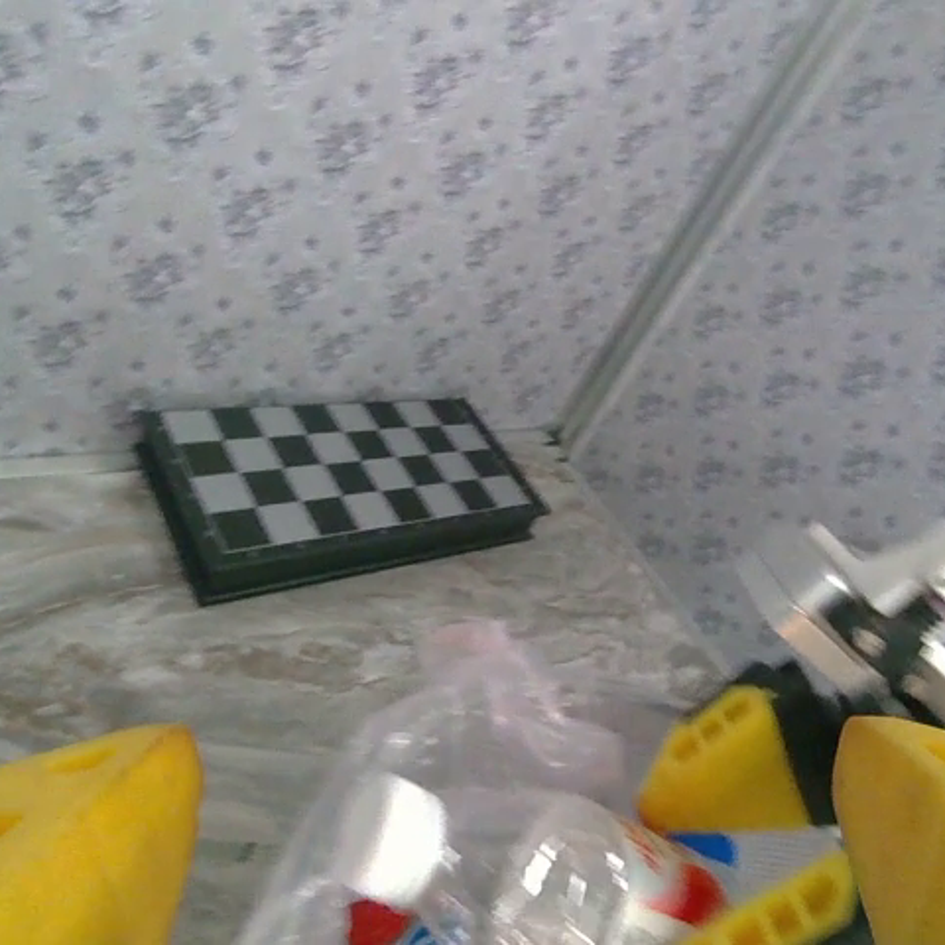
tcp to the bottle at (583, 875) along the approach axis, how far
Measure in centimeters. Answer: 8.7 centimeters
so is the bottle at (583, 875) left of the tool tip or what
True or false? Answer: False
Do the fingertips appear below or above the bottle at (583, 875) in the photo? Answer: Above
